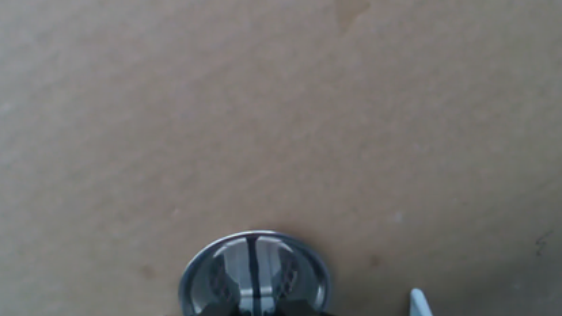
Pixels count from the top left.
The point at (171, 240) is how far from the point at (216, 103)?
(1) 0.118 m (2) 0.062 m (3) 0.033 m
2
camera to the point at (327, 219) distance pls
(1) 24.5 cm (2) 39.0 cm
1
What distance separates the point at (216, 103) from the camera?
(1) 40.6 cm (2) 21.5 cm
2
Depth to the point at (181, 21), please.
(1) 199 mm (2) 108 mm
1
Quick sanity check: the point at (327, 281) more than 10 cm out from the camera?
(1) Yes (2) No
1
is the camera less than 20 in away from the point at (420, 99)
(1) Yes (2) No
1
